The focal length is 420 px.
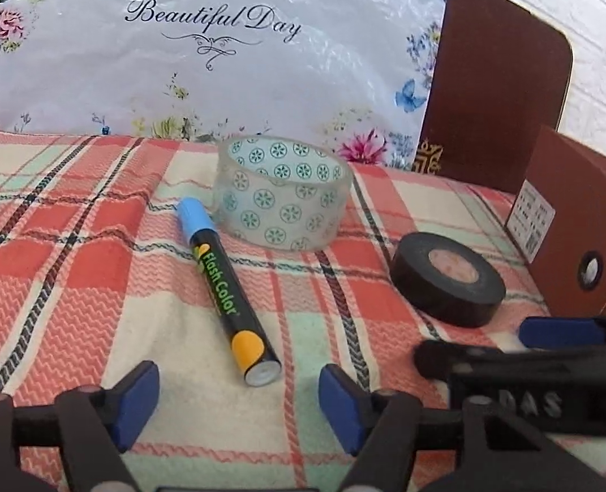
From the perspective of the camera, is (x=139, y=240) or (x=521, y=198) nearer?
(x=139, y=240)

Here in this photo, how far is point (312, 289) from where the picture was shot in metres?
0.22

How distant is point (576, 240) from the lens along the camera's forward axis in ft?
0.83

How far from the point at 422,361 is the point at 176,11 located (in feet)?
1.19

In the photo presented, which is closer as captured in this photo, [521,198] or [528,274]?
[528,274]

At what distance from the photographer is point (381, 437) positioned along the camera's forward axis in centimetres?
7.9

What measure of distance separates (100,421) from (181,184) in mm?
231

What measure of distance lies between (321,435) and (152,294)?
100mm

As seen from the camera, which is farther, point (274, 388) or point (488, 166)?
point (488, 166)

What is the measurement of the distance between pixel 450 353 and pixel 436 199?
24.1 centimetres

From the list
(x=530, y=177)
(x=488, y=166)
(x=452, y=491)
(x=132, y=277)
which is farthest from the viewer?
(x=488, y=166)

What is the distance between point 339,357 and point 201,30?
33.0 centimetres

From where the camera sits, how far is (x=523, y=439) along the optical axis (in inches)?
2.92

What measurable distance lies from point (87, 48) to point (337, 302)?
342 millimetres

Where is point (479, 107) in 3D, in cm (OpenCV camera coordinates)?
(21.0, -16.1, 44.4)

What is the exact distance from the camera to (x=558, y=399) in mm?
121

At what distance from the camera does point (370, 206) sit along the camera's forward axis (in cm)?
33.1

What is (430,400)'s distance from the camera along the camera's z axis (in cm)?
16.8

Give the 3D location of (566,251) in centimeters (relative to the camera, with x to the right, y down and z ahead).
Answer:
(19.2, 0.1, 26.3)

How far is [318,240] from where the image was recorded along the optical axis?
0.26 meters

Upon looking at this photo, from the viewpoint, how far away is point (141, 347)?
0.513 feet

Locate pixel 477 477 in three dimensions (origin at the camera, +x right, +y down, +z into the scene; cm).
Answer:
(3.2, 3.9, 6.1)

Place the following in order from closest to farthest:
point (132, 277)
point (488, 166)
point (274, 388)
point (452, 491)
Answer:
point (452, 491) < point (274, 388) < point (132, 277) < point (488, 166)
